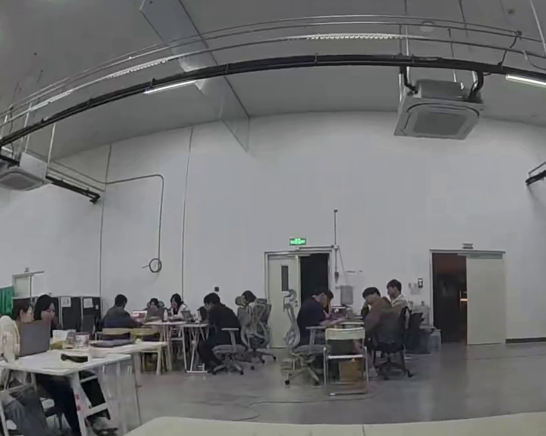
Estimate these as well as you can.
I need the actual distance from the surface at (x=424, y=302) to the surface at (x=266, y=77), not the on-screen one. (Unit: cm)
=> 570.2 cm
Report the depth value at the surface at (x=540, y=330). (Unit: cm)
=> 592.6 cm
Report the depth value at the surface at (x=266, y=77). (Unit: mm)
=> 7002 mm
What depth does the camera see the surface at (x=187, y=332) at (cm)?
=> 550.5 cm
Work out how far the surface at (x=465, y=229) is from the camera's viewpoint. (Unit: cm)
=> 692.3 cm
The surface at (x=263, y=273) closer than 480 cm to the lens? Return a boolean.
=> false
